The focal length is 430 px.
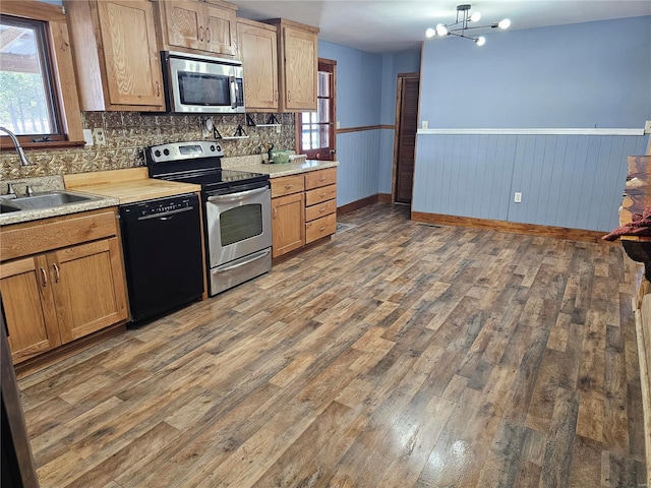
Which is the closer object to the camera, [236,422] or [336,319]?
[236,422]

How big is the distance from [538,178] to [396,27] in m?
2.29

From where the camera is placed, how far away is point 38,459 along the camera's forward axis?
1.73 meters

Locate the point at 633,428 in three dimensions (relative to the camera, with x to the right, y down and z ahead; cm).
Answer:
(137, 82, 189)

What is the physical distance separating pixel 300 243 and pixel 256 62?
1706mm

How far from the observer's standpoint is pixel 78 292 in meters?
2.41

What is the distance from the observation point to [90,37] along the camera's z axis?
8.60 feet

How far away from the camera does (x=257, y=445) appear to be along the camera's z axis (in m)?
1.81

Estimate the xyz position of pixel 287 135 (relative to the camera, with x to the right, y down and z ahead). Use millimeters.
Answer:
(-427, -1212, 4758)

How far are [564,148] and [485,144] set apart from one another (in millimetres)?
820

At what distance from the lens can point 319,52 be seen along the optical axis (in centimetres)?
510

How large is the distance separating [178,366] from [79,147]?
1627mm

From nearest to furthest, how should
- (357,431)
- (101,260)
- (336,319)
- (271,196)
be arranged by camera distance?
(357,431)
(101,260)
(336,319)
(271,196)

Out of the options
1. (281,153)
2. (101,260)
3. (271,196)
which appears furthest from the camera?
(281,153)

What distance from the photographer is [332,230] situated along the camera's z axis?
471 centimetres

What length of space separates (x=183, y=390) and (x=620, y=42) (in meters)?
5.00

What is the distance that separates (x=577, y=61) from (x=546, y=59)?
291 mm

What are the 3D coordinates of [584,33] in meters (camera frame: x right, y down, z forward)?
(2.63, -2.14, 4.32)

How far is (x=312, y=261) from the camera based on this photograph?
413cm

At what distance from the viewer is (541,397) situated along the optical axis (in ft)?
6.96

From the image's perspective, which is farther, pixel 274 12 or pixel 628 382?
pixel 274 12

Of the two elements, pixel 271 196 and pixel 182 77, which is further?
pixel 271 196

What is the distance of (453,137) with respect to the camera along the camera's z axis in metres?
5.21
